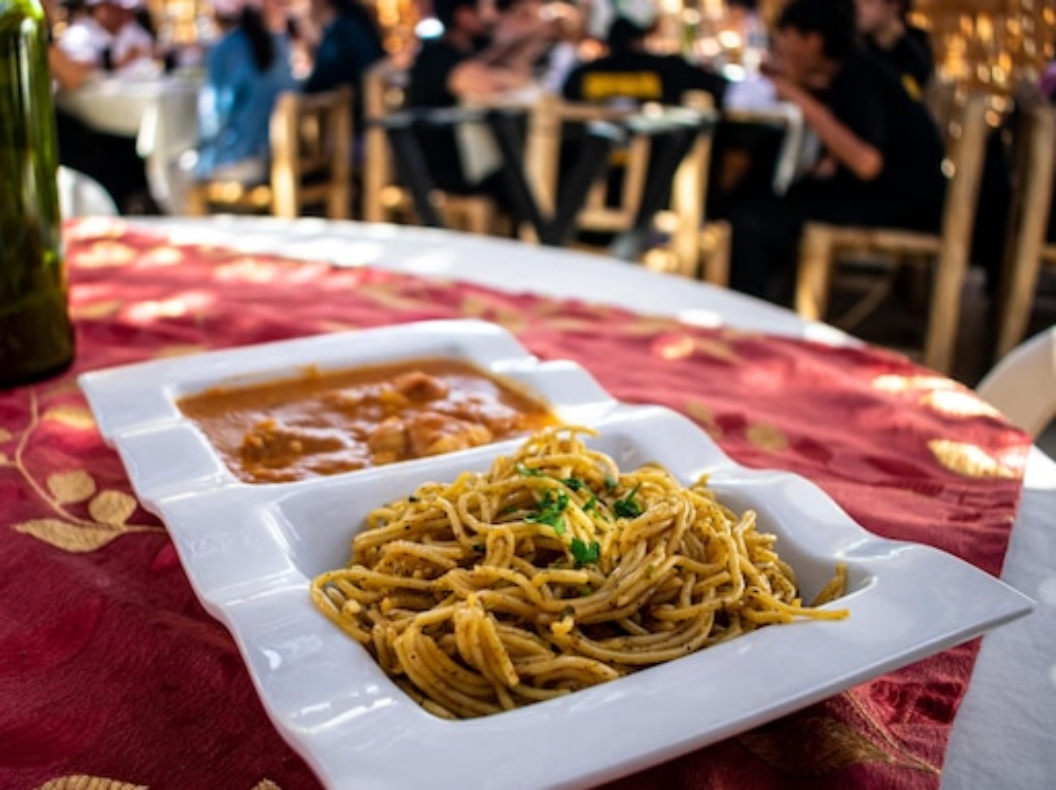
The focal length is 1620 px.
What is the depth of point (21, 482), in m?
1.92
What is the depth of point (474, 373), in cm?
209.1
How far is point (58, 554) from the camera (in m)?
1.81
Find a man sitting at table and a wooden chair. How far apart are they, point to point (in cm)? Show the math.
Man sitting at table: pixel (851, 145), depth ≈ 454.9 cm
Wooden chair: pixel (910, 243), depth ≈ 442.6 cm
Offset across the image ≈ 31.8 cm
Depth offset = 454.9 - 442.6 = 12.3 cm
Total distance = √(offset across the image² + depth offset²) = √(31.8² + 12.3²) = 34.1 cm
